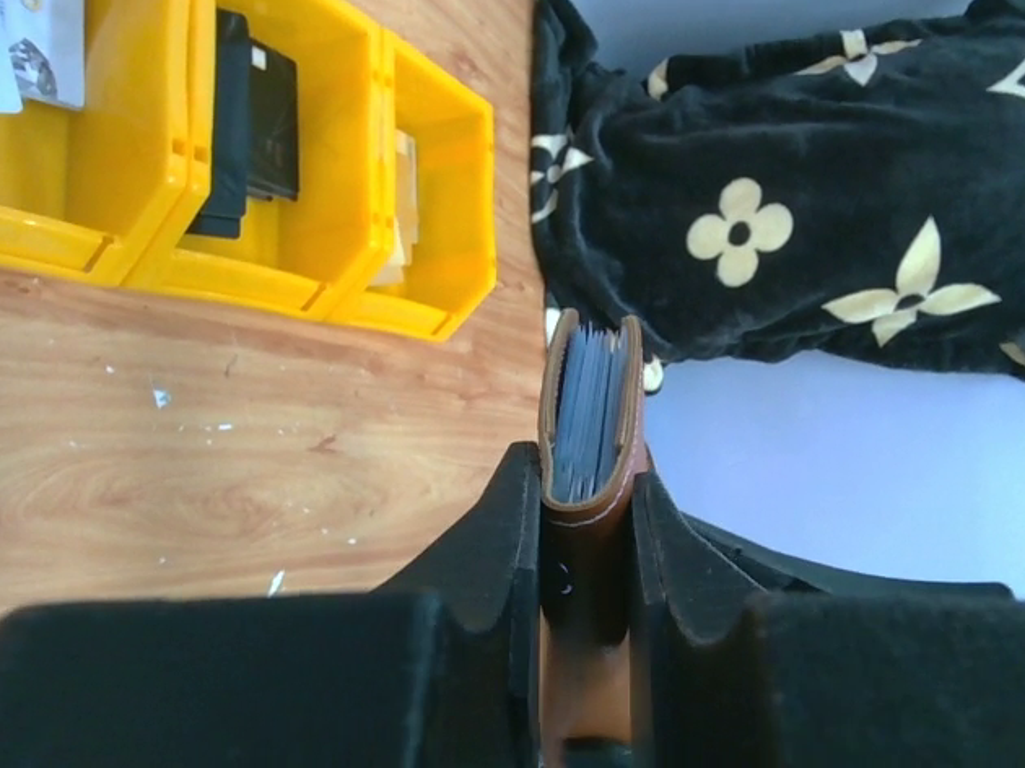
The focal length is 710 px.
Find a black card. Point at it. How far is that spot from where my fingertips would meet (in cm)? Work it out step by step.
Where the fingertips would meet: at (594, 472), depth ≈ 14.9 cm
Black card: at (272, 67), depth ≈ 41.5 cm
Forward = object depth - fingertip depth = 41.5 - 14.9 = 26.6 cm
Right of the fingertips ≈ -19.4 cm
Down from the fingertips ≈ -20.8 cm
Straight-line distance = √(forward² + right² + down²) = √(26.6² + (-19.4)² + (-20.8)²) = 38.9 cm
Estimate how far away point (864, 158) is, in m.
0.684
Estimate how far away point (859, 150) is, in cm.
68.4
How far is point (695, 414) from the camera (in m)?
0.973
